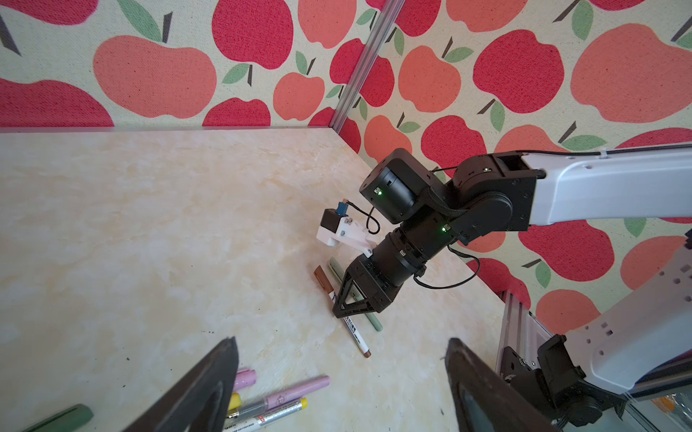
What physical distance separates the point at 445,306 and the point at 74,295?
56.9 cm

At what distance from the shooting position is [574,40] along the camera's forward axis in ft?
1.618

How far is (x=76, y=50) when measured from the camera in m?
0.344

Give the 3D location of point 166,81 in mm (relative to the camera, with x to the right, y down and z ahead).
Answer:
(-321, -223, 446)

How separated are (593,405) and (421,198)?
372 mm

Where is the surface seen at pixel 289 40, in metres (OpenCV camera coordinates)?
(-0.119, -0.373, 0.565)

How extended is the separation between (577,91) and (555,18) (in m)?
0.149

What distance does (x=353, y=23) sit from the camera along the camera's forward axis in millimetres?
658

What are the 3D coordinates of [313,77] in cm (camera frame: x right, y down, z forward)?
(-7.9, -35.4, 68.4)

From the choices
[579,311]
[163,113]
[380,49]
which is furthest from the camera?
[380,49]

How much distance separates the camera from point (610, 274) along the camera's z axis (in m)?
0.546

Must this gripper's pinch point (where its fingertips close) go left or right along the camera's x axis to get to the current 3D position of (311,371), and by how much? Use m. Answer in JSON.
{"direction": "left", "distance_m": 0.036}

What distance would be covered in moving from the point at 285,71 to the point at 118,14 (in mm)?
326

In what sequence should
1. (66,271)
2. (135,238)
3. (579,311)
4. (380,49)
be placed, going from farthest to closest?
(380,49) → (579,311) → (135,238) → (66,271)

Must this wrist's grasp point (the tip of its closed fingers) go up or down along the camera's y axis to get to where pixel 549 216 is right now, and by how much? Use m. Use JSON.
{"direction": "up", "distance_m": 0.046}

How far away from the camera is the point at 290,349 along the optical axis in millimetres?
311

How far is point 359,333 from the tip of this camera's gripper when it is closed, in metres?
0.307

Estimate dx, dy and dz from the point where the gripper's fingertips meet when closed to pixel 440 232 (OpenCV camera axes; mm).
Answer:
(113, -28, 180)

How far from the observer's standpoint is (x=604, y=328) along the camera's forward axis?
318 millimetres

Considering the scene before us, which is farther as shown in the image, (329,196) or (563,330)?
(563,330)

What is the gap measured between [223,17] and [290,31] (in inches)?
6.11

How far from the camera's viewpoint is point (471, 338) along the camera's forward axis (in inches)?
19.10

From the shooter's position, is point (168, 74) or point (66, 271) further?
point (168, 74)

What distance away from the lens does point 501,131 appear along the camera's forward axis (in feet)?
1.977

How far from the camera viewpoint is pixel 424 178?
0.261 metres

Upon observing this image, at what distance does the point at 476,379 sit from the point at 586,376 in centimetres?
41.8

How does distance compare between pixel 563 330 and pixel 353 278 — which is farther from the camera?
pixel 563 330
